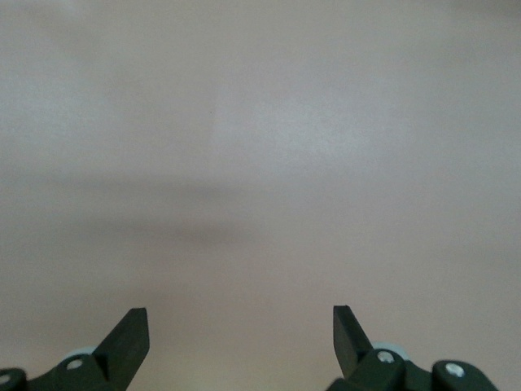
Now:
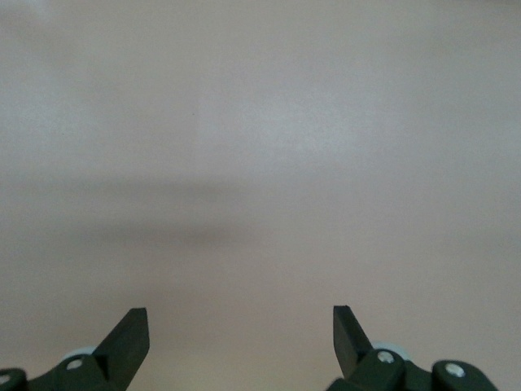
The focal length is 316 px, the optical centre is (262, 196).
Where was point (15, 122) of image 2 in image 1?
[39, 113]
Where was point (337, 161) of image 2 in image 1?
[348, 165]
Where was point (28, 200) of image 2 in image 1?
[46, 189]
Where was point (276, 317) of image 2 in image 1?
[281, 314]
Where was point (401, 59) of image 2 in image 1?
[416, 67]
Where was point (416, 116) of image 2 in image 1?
[428, 124]
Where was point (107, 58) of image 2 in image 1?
[130, 54]
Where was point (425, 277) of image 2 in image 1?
[430, 283]
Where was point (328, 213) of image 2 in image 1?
[337, 214]
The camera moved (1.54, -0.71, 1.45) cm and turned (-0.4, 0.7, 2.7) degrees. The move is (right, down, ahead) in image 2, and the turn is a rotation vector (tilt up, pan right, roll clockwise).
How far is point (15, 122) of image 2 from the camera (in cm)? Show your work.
In image 1: (39, 113)
Lens distortion: small
With the camera's turn undone = (39, 113) rotated by (0.4, -0.7, -2.7) degrees = (29, 121)
Shift in x = 29 - 15 = 14 px
Pixels from centre = 29 - 262 = -233 px
Depth = (focal length · move right - pixels from centre · move ahead) / shift = (316 · 1.54 - (-233) · 1.45) / 14 = (486.64 - (-337.85)) / 14 = 824.49 / 14 = 58.9 cm
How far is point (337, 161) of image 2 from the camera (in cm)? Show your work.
In image 1: (348, 165)
Lens distortion: small
With the camera's turn undone = (348, 165) rotated by (0.4, -0.7, -2.7) degrees = (342, 159)
Shift in x = 342 - 337 = 5 px, too small to triangulate
Depth ≈ 61.6 cm
